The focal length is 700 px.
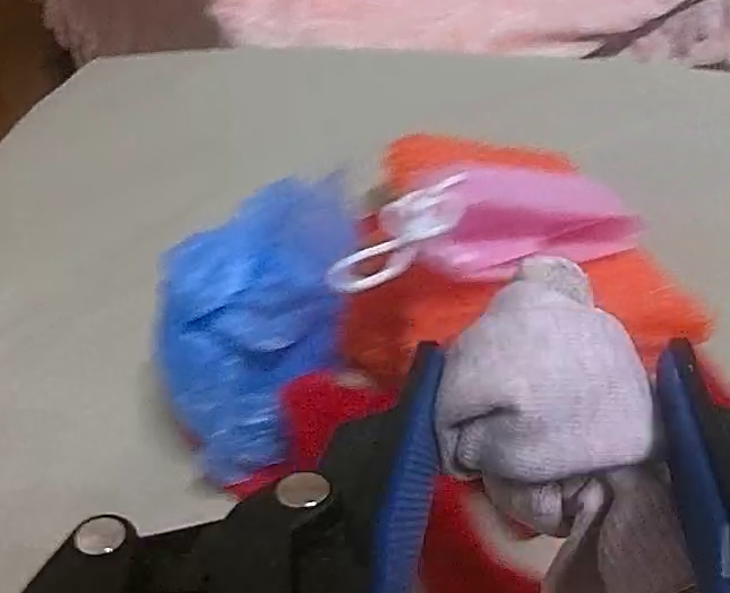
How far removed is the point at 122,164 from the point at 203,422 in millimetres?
227

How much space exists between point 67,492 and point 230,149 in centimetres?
21.7

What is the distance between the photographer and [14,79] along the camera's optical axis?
173.4cm

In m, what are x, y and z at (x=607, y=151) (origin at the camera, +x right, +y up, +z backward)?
(0.130, 0.078, -0.353)

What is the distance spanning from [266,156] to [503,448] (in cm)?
30.3

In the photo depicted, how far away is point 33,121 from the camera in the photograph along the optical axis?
0.446 m

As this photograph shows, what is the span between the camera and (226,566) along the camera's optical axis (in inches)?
2.82

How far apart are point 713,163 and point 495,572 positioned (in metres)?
0.260

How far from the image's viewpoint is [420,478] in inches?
3.74

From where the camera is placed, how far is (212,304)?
0.203 metres

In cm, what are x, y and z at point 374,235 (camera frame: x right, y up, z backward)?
(0.3, 1.8, -20.5)

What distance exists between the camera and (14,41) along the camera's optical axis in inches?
76.64

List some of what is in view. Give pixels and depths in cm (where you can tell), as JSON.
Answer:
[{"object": "rolled pale pink sock", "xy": [552, 414], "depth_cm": 10.0}, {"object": "beige table", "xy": [666, 131], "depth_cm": 36.3}, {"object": "blue mesh puff", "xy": [247, 301]}]

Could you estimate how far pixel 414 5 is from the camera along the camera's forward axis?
582mm

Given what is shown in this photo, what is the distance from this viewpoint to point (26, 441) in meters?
0.259

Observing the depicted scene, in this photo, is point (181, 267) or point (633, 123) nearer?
point (181, 267)

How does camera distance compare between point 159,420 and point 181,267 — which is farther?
point 159,420

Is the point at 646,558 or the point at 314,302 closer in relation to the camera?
the point at 646,558
